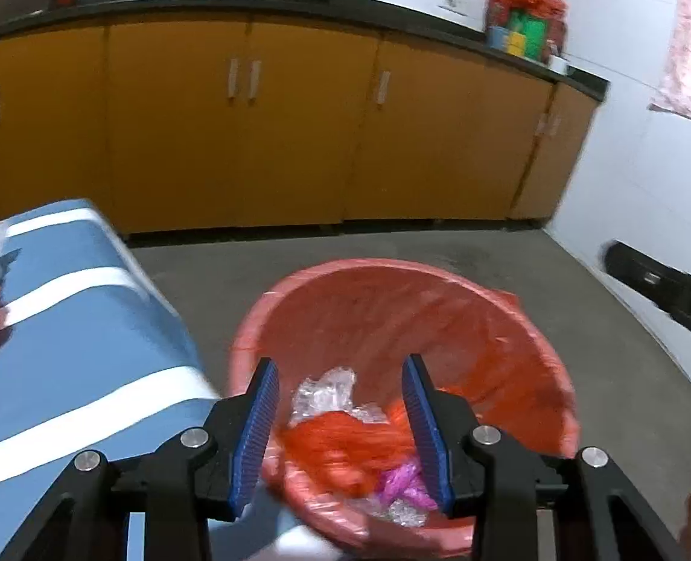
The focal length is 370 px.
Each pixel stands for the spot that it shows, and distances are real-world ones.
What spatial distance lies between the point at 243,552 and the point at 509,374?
29.2cm

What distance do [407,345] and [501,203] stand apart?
1310 millimetres

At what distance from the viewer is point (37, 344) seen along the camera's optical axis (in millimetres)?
205

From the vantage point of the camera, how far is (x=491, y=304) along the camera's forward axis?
0.357 meters

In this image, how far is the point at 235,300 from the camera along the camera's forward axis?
3.284 ft

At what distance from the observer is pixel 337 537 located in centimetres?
16.7

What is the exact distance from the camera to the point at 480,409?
365mm

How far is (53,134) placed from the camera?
0.728 meters

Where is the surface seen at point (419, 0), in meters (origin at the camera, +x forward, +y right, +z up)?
(1.303, 0.335, 1.257)

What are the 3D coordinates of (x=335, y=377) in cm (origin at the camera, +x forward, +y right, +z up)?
(38.8, -1.1, -10.4)

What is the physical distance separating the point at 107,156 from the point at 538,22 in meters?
1.856

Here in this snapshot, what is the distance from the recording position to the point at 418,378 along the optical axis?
0.104 metres

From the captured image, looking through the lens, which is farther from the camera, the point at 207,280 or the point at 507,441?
the point at 207,280

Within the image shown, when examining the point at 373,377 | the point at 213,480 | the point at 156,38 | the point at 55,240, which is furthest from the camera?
the point at 156,38

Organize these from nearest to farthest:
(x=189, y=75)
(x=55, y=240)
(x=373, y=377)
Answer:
(x=55, y=240), (x=373, y=377), (x=189, y=75)

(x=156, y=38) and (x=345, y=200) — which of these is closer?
(x=156, y=38)

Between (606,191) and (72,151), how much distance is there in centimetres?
204.8

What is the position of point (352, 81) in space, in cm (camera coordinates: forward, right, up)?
(96.7, 2.0, 57.5)

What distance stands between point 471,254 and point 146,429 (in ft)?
4.547

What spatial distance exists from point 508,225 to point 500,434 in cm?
182.7

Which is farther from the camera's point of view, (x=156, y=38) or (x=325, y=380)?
(x=156, y=38)

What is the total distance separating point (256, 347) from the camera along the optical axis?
0.848 feet

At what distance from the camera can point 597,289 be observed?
4.660 feet
